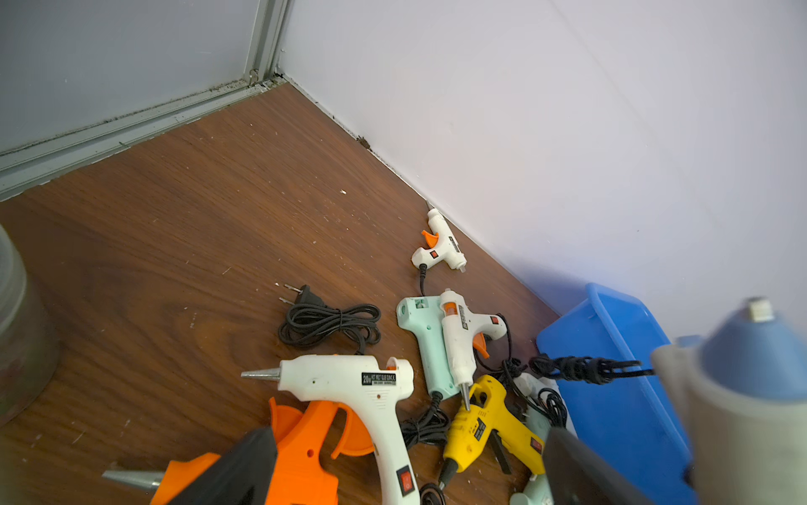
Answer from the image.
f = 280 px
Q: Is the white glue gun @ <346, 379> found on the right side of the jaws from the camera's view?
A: no
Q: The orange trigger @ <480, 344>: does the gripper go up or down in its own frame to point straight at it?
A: down
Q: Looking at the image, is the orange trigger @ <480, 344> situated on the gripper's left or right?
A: right
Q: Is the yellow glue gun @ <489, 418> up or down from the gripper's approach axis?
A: down
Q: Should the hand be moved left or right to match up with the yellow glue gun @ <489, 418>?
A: right
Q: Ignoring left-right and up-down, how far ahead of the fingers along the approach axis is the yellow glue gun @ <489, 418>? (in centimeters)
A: about 14.0 cm
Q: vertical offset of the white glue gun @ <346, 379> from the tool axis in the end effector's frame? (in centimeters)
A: 7.1 cm down
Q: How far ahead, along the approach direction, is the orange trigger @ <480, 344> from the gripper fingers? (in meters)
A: about 0.204 m
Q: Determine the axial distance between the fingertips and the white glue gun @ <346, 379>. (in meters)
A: about 0.090 m
